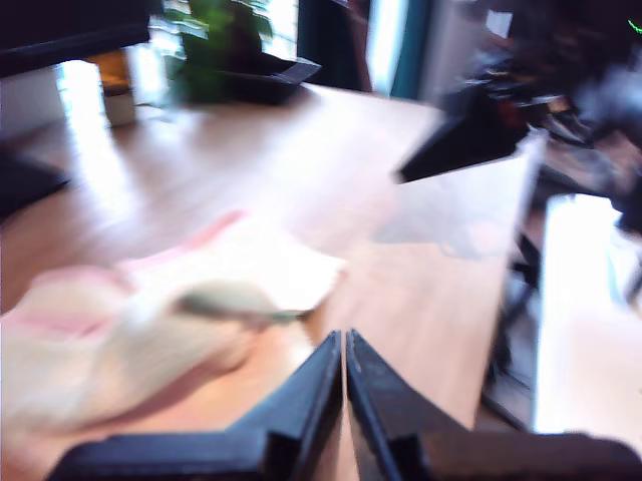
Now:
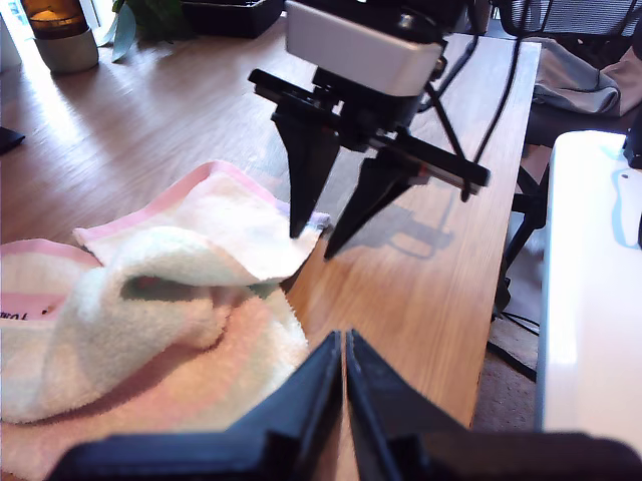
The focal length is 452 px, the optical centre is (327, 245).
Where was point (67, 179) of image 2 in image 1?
[108, 219]
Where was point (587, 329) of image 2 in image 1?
[577, 370]
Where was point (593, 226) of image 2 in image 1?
[583, 280]
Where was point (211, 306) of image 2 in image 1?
[238, 330]
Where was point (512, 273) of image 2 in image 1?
[514, 336]
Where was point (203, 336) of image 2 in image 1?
[231, 356]
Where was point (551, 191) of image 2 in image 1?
[545, 248]
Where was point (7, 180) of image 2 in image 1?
[53, 217]
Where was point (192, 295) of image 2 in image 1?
[225, 317]
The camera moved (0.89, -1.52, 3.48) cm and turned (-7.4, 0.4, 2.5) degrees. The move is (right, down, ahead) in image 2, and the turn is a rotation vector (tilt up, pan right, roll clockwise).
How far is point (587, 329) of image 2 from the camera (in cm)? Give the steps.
Same point in image 1: (577, 370)
Lens distortion: small
With the camera's turn undone = (577, 370) rotated by (7.4, -0.4, -2.5) degrees = (571, 298)
Parallax in y = 298 - 329 = -31 px
Pixels from centre = 298 - 245 = 53 px
Depth = (focal length * move down - pixels from centre * move ahead) / parallax = (452 * (-1.52) - 53 * 3.48) / (-31) = (-687.04 - 184.44) / (-31) = -871.48 / (-31) = 28.1 cm
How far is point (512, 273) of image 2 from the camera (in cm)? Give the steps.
Same point in image 1: (514, 336)
Lens distortion: small
With the camera's turn undone = (514, 336) rotated by (7.4, -0.4, -2.5) degrees = (510, 268)
Parallax in y = 268 - 273 = -5 px, too small to triangulate
Estimated depth ≈ 139.5 cm
